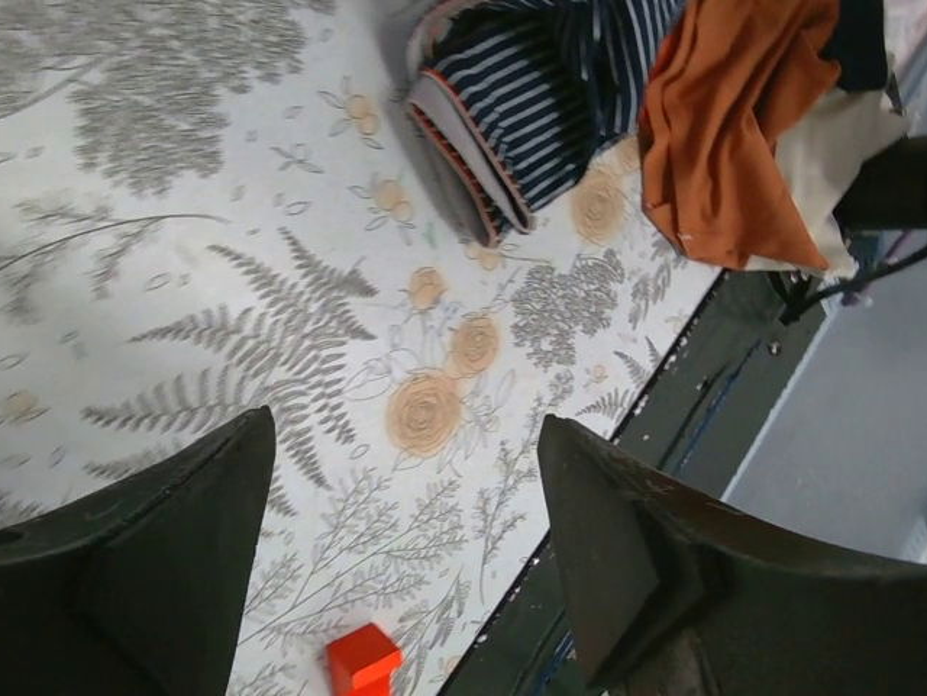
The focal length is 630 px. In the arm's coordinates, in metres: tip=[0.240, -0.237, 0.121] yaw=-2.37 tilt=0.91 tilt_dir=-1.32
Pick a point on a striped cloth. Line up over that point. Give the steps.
Striped cloth: at (538, 64)
Where the gripper would land: (255, 374)
Offset right in the picture ≈ 0.107 m
Offset up in the picture ≈ 0.125 m
Picture right, in the arm's axes = (cos(yaw), sin(yaw)) = (cos(-2.37), sin(-2.37)) = (-0.717, -0.697)
Picture up, in the arm's axes = (-sin(yaw), cos(yaw)) = (0.697, -0.717)
Move = offset right × picture right + offset up × picture up = 0.107 × (-0.717, -0.697) + 0.125 × (0.697, -0.717) = (0.010, -0.164) m
Target = tip + move = (0.240, -0.237) + (0.010, -0.164) = (0.250, -0.401) m
Length of the move = √(0.010² + (-0.164)²) = 0.164 m
Lined up before the move (within 0.02 m)? 0.164 ≥ 0.02, so no
